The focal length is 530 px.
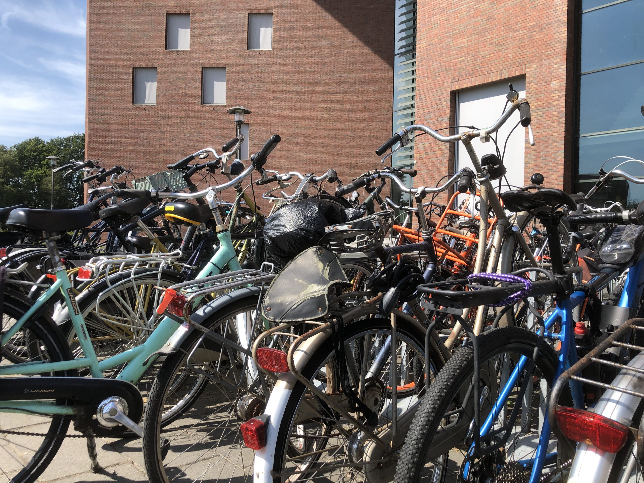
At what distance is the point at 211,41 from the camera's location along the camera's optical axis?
78.1 ft

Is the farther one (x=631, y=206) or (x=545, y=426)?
(x=631, y=206)

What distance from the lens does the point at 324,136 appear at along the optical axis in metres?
23.9

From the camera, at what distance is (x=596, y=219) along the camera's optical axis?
2498 mm

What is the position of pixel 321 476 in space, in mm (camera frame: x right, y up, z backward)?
(-1, -922, -2064)

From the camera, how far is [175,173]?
6621 millimetres

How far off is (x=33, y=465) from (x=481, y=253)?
2.32 meters

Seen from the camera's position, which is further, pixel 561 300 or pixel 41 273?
pixel 41 273

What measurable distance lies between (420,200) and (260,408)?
74.8 inches

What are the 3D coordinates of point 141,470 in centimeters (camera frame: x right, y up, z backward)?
(-90, -113, -262)

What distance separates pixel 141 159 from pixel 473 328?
24.1 m

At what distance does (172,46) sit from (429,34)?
47.7 ft

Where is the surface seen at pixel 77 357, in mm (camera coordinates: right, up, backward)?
(-1178, -561, -2541)

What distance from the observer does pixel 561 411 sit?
1300 millimetres

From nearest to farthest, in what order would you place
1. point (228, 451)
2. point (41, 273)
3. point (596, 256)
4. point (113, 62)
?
point (228, 451)
point (596, 256)
point (41, 273)
point (113, 62)

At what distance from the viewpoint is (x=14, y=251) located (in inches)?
148

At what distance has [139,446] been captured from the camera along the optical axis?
2893 millimetres

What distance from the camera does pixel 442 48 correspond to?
43.8 ft

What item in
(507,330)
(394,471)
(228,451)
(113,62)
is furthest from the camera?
(113,62)

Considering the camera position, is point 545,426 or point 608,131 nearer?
point 545,426

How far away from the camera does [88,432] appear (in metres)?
2.27

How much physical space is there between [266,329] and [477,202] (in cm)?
367

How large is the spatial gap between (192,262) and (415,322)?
1.68 metres
